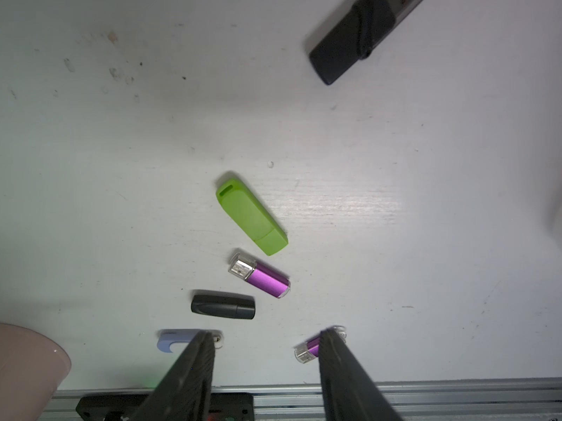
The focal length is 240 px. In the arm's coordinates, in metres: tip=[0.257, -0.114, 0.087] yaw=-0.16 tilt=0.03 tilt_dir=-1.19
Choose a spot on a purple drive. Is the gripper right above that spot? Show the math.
Purple drive: at (247, 269)
Spot straight below the gripper: (267, 234)
Offset right in the picture ≈ -0.015 m
Offset up in the picture ≈ -0.031 m
Picture right, in the arm's axes = (cos(yaw), sin(yaw)) = (cos(-0.16), sin(-0.16)) = (0.987, -0.159)
Picture up, in the arm's axes = (-sin(yaw), cos(yaw)) = (0.159, 0.987)
Move = offset right · picture right + offset up · picture up = -0.015 · (0.987, -0.159) + (-0.031) · (0.159, 0.987) = (-0.020, -0.028) m
Target = tip + move = (0.257, -0.114) + (-0.020, -0.028) = (0.237, -0.142) m
Distance to move = √((-0.020)² + (-0.028)²) = 0.034 m
Lined up (within 0.02 m)? 0.034 ≥ 0.02, so no
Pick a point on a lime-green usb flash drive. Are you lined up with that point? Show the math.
Lime-green usb flash drive: at (238, 200)
Spot straight below the gripper: (267, 234)
Offset right in the picture ≈ -0.018 m
Offset up in the picture ≈ 0.024 m
Picture right, in the arm's axes = (cos(yaw), sin(yaw)) = (cos(-0.16), sin(-0.16)) = (0.987, -0.159)
Picture up, in the arm's axes = (-sin(yaw), cos(yaw)) = (0.159, 0.987)
Move = offset right · picture right + offset up · picture up = -0.018 · (0.987, -0.159) + 0.024 · (0.159, 0.987) = (-0.014, 0.027) m
Target = tip + move = (0.257, -0.114) + (-0.014, 0.027) = (0.243, -0.087) m
Distance to move = √((-0.014)² + 0.027²) = 0.030 m
Lined up (within 0.02 m)? 0.030 ≥ 0.02, so no
